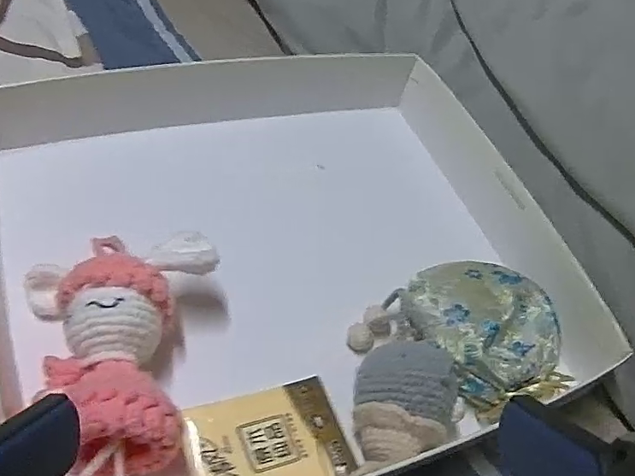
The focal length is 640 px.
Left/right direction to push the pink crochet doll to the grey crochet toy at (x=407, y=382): right.
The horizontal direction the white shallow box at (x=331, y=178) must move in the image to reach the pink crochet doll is left.
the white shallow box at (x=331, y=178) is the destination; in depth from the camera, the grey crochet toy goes farther
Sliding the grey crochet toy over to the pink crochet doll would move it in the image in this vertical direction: up.
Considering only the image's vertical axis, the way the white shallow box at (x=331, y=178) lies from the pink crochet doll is up.
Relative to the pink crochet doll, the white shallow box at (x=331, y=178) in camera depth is farther.
